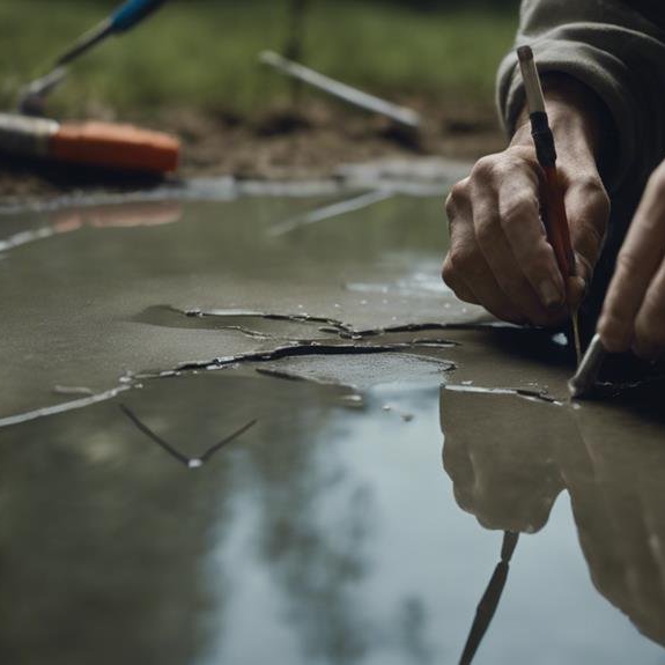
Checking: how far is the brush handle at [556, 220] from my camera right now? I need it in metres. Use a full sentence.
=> From where the picture was taken, the brush handle at [556, 220] is about 0.753 m away.
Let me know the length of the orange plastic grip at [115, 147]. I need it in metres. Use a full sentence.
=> The actual length of the orange plastic grip at [115, 147] is close to 0.107 m.
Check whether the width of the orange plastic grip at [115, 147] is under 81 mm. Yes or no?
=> Yes.
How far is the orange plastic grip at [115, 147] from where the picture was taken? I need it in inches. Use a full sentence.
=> Measured from the camera, the orange plastic grip at [115, 147] is 51.9 in away.
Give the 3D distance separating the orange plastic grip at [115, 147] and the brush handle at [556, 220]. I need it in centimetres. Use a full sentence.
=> The direct distance between the orange plastic grip at [115, 147] and the brush handle at [556, 220] works out to 65.4 cm.
